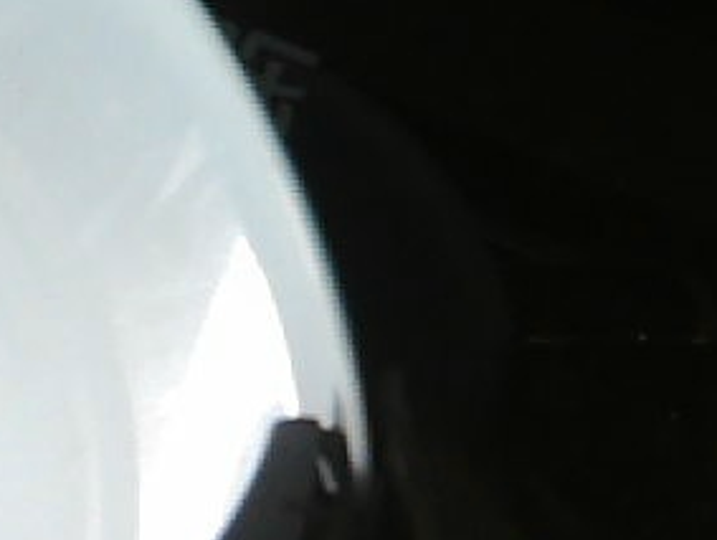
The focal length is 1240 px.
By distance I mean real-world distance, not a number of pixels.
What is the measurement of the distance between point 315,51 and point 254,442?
0.091 metres

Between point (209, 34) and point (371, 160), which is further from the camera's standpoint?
point (371, 160)

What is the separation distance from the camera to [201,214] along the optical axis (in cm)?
13.0

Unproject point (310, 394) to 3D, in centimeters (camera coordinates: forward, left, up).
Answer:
(12.3, 0.5, -1.2)

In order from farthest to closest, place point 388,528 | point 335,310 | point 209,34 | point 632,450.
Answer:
point 632,450 > point 209,34 > point 335,310 > point 388,528

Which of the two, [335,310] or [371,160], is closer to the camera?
[335,310]

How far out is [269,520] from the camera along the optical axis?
0.307ft

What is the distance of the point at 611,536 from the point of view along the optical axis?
0.195 meters

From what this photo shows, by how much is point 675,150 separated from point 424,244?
42 millimetres

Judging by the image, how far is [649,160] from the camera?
0.638 feet

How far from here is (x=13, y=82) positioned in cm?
13.6

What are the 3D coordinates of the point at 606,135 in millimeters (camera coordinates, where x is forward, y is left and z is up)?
(196, -39, 21)

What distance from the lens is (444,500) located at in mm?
96

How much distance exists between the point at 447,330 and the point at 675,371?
0.035m

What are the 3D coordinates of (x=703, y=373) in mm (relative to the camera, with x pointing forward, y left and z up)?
(193, -52, -16)

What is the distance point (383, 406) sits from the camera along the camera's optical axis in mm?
119

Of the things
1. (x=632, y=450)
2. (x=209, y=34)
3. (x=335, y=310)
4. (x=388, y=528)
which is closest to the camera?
(x=388, y=528)

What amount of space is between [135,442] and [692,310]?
0.095m

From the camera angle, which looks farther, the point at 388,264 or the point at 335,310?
the point at 388,264

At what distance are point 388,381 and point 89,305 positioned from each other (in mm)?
36

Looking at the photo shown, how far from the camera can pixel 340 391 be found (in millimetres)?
115

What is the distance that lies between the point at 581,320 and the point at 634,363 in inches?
0.40

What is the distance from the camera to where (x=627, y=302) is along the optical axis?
0.195 meters
